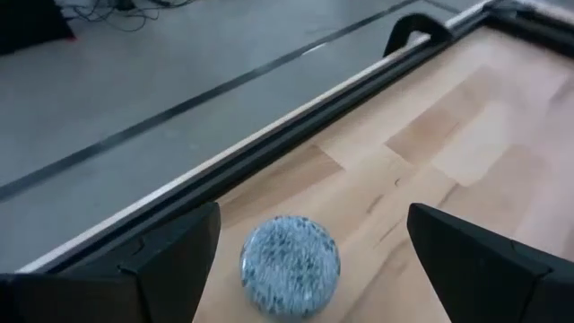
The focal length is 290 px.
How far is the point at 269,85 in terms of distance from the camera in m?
1.681

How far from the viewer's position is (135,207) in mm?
219

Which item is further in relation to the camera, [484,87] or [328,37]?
[328,37]

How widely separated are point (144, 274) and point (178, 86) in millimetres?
1757

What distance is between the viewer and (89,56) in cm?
180.6

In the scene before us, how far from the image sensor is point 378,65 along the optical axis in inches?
13.67

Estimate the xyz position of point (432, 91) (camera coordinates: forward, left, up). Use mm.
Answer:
(348, -172, 88)

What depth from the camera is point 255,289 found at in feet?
0.540

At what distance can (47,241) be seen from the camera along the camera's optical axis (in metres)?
1.075

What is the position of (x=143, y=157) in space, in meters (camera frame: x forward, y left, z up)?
(1.343, 0.677, 0.032)

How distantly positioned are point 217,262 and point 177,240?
0.147 m

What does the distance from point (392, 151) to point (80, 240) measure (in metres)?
0.269

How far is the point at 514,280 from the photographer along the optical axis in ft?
0.206

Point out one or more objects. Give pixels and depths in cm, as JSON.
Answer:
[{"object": "blue holder", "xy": [290, 266], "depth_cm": 16.9}]

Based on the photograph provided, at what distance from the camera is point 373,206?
0.244 metres

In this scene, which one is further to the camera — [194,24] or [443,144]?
[194,24]

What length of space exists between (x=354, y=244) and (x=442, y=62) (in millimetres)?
302

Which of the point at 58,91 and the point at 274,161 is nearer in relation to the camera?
the point at 274,161
